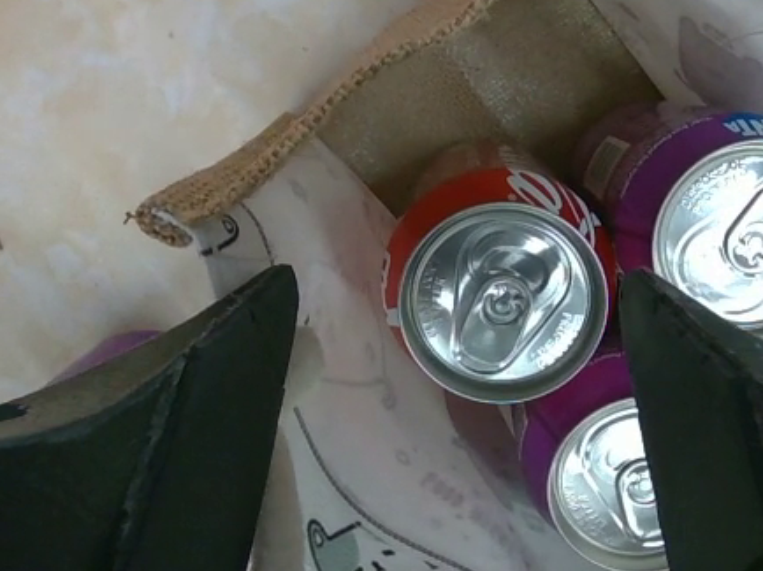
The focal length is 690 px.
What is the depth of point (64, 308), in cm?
29.7
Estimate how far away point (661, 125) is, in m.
0.200
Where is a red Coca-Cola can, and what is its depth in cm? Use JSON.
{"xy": [500, 260], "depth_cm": 17.5}
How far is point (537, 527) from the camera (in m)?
0.204
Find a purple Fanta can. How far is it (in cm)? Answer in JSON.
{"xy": [577, 434], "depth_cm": 18.5}
